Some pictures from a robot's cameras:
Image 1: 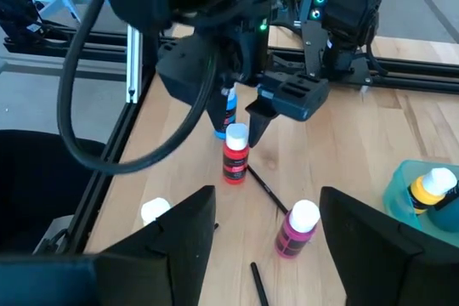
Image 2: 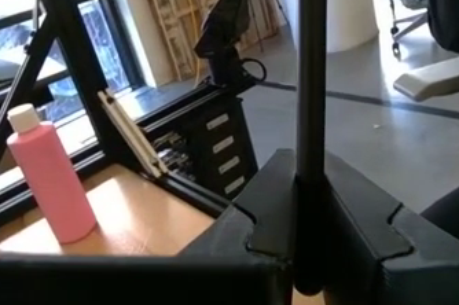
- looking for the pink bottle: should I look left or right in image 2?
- Left.
